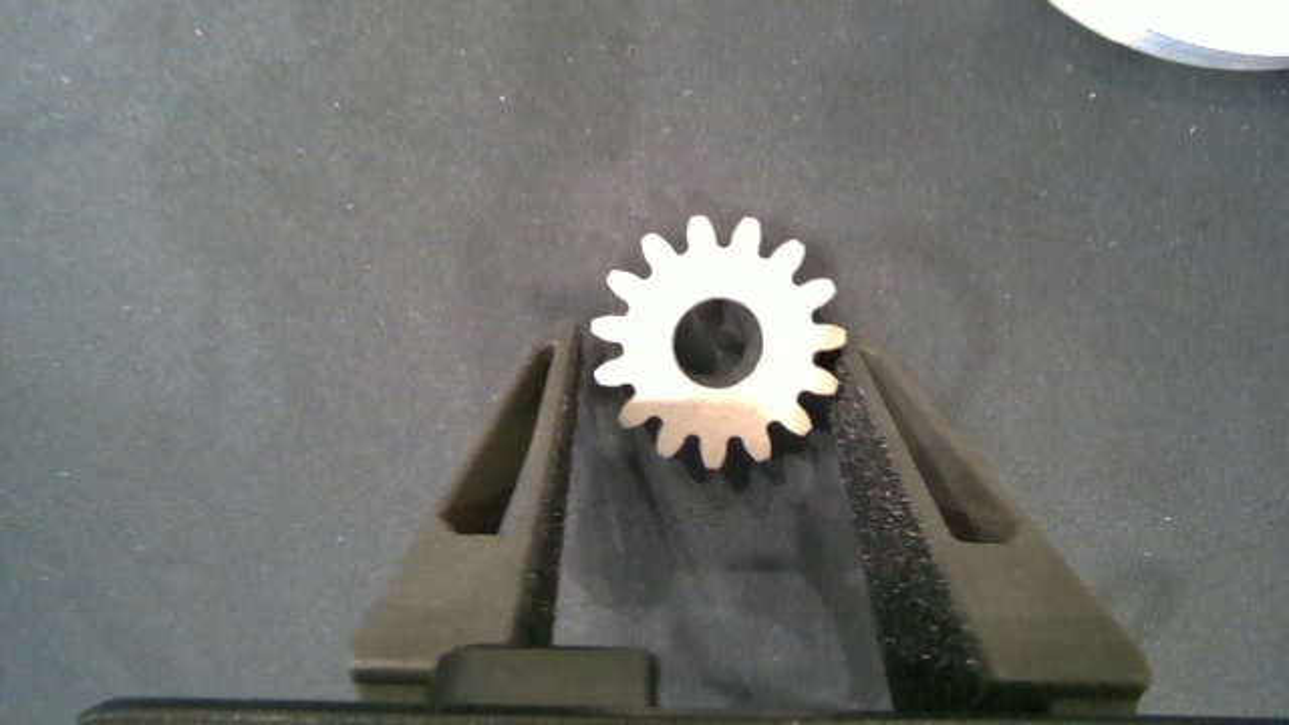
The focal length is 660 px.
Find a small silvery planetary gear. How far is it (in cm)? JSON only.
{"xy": [709, 409], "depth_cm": 10.8}
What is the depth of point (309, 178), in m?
0.13
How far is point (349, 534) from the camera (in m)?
0.14
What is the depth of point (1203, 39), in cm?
12.4
